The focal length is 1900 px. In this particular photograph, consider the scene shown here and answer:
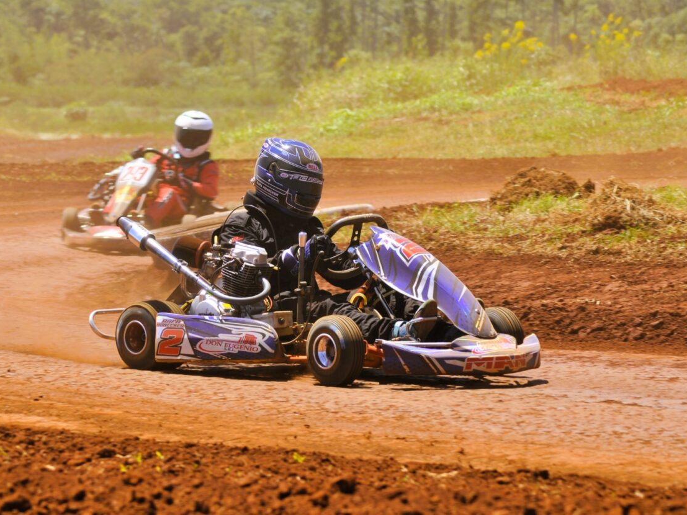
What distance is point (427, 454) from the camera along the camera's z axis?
26.3 feet

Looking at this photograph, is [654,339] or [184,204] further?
[184,204]

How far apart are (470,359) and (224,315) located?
244cm

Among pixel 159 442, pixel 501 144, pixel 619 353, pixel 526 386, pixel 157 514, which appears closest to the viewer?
pixel 157 514

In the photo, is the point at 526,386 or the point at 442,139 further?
the point at 442,139

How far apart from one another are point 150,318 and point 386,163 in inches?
952

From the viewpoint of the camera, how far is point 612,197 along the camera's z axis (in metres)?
19.9

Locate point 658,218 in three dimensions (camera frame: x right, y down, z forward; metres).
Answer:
(3.18, -0.39, 19.29)

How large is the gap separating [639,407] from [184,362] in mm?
3825

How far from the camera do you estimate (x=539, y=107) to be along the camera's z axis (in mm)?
44230

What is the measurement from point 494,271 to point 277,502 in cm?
1212

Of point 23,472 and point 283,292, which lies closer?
point 23,472

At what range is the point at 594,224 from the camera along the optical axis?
1959 centimetres

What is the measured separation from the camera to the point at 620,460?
25.8 feet

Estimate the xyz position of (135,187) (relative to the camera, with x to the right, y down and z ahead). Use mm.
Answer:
(-2433, -824, 22276)

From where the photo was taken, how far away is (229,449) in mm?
7848

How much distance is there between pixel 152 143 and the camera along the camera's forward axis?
55484 mm

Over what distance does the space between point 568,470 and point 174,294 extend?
22.7 feet

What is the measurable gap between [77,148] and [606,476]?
147 ft

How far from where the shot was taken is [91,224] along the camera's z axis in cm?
2299

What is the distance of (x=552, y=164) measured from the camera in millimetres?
34348

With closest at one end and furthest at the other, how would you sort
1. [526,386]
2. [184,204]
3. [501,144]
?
[526,386]
[184,204]
[501,144]

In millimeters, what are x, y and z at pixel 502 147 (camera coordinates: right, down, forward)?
(3247, -2239, 38968)
